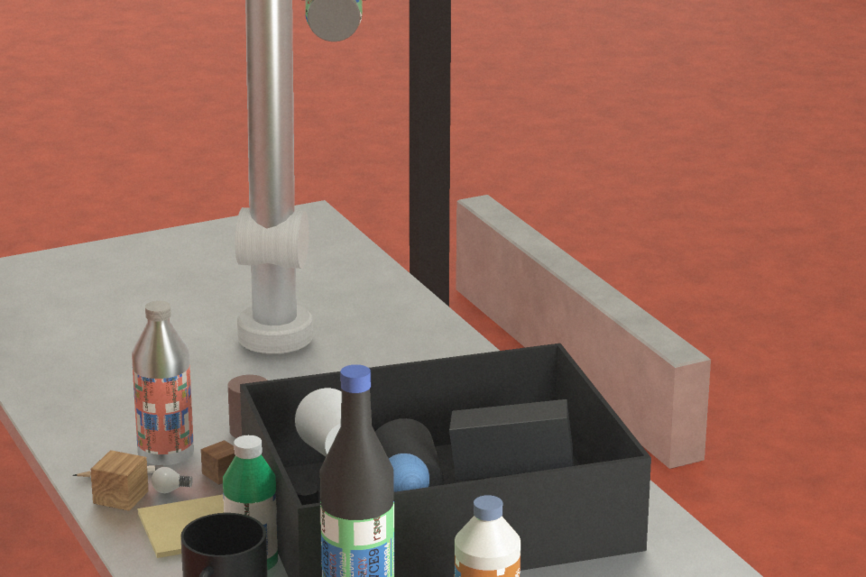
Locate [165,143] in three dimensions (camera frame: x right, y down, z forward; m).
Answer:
(-0.669, -0.362, 5.349)

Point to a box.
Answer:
[511,439]

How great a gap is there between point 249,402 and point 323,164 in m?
2.781

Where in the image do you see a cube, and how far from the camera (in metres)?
(119, 480), 2.472 metres

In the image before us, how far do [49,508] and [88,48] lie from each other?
101.01 inches

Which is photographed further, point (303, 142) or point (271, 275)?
point (303, 142)

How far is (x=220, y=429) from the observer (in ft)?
8.755

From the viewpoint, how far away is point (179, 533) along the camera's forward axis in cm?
242.9

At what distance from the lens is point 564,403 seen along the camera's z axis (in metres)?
2.453

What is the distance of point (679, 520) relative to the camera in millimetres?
2471

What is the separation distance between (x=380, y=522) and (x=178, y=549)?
31.6cm

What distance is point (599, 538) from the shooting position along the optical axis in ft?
7.825

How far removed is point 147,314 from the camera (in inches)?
99.54

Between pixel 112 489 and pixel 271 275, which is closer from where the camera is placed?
pixel 112 489

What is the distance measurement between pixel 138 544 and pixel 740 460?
67.50 inches

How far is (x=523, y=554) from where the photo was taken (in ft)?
7.756

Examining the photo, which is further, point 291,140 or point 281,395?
point 291,140

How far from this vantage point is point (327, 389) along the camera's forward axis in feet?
8.021

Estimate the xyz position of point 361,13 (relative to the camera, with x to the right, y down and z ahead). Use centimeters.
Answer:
(-10.6, -40.7, 315.6)
